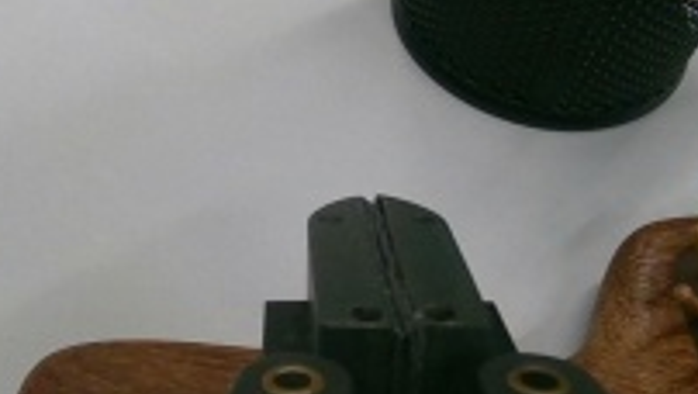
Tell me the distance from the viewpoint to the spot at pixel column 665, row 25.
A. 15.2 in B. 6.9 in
B
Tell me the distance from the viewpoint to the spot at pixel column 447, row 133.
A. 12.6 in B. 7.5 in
B
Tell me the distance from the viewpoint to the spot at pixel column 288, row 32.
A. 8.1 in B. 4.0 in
A
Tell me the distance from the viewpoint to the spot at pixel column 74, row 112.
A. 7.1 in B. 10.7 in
A
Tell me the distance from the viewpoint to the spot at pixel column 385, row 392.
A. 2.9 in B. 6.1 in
A
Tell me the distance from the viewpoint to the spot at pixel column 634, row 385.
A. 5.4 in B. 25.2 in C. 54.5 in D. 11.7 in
A
